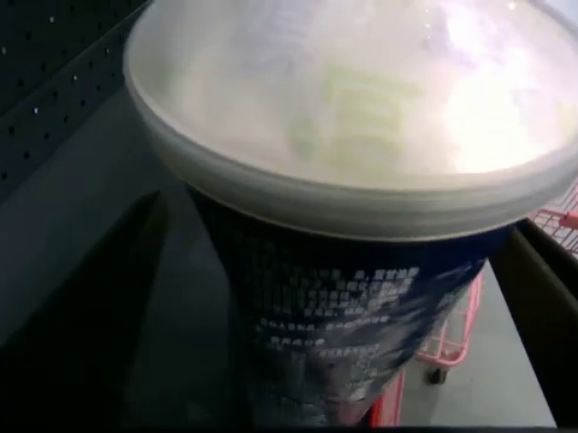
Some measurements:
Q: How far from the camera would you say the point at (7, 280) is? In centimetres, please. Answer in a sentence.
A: In this image, the depth of the point at (7, 280) is roughly 25.3 cm.
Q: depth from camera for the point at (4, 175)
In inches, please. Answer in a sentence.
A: Measured from the camera, the point at (4, 175) is 11.7 in away.
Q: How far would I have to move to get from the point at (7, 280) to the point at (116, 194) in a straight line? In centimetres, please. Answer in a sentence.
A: Going straight from the point at (7, 280) to the point at (116, 194) covers 9.2 cm.
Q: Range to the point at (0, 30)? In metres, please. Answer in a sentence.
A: The distance from the camera to the point at (0, 30) is 0.275 m.
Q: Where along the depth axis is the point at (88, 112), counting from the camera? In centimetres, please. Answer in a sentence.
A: From the viewpoint of this photo, the point at (88, 112) is 37.0 cm away.
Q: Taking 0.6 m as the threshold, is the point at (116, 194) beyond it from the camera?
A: No
